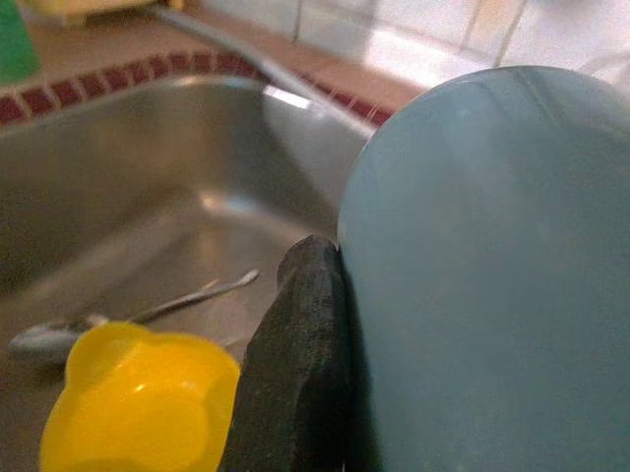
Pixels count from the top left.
the blue cup @ [492, 276] z-depth: 61 mm.
foreground pick, the spot at [89, 334] vs the spot at [133, 270]: The spot at [89, 334].
depth at the spot at [391, 284]: 68 mm.
distance between the spot at [105, 343] and the blue cup @ [492, 276]: 251 mm.
the spot at [105, 343]-to-spot at [309, 151] depth gap: 89 mm.
